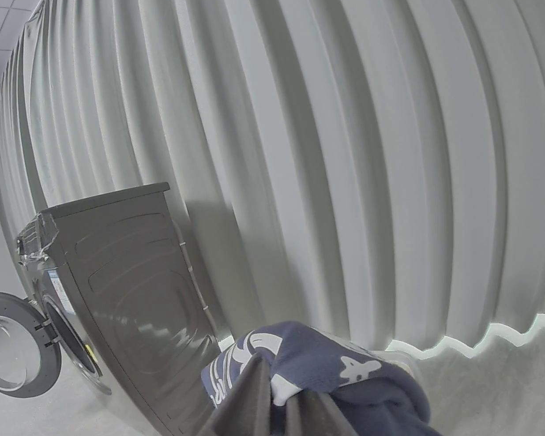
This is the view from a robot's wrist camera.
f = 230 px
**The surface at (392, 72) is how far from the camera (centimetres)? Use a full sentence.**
The surface at (392, 72) lies at roughly 56.0 centimeters from the camera.

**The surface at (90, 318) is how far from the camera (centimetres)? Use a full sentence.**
The surface at (90, 318) lies at roughly 40.9 centimeters from the camera.

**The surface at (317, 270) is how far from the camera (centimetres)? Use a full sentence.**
The surface at (317, 270) lies at roughly 75.9 centimeters from the camera.

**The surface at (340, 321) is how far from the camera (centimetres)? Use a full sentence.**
The surface at (340, 321) lies at roughly 82.2 centimeters from the camera.

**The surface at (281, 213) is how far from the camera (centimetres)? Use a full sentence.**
The surface at (281, 213) lies at roughly 84.4 centimeters from the camera.

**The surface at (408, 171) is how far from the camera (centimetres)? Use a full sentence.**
The surface at (408, 171) lies at roughly 62.6 centimeters from the camera.

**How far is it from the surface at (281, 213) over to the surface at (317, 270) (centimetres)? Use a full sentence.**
Between the surface at (281, 213) and the surface at (317, 270), the distance is 24.4 centimeters.

